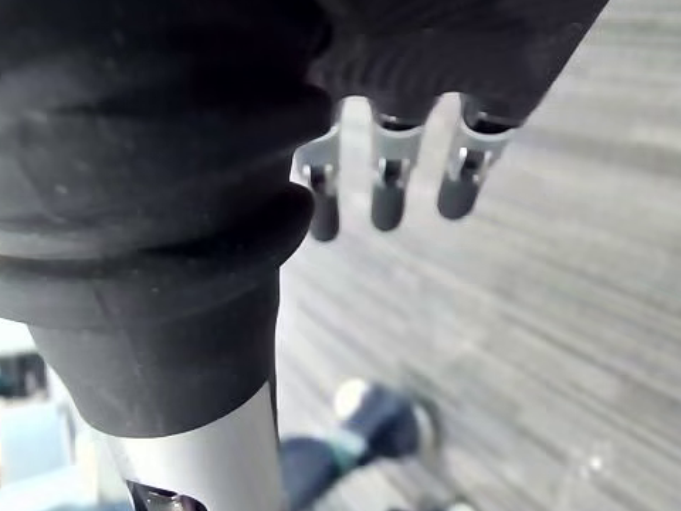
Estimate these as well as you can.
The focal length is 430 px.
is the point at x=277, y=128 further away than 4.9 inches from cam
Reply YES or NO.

NO

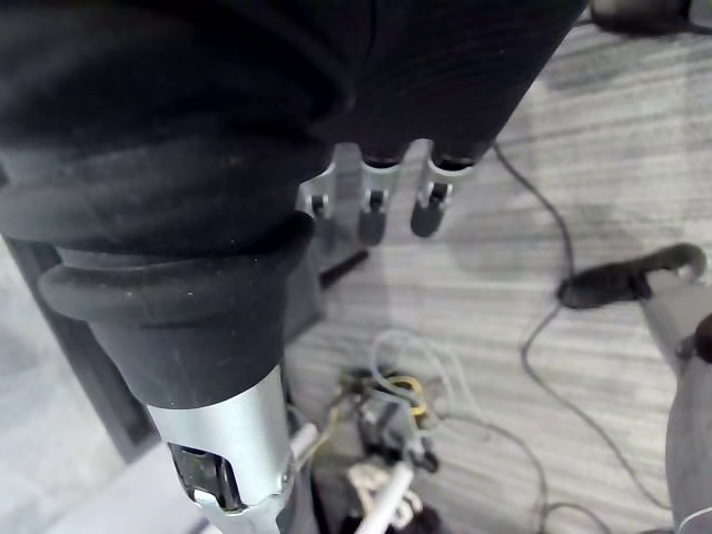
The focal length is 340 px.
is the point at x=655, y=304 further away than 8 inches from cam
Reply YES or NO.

YES

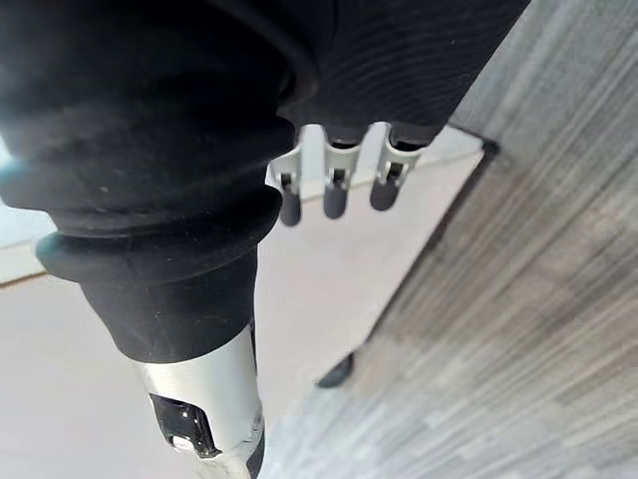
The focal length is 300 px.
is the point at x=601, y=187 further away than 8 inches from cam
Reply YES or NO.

YES

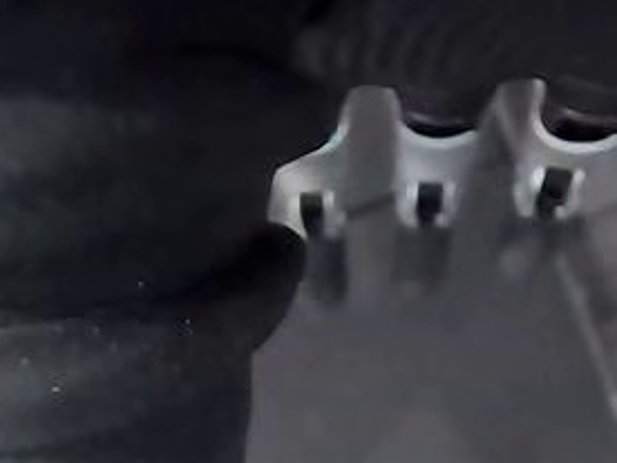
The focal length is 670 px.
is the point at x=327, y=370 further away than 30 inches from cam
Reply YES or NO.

NO

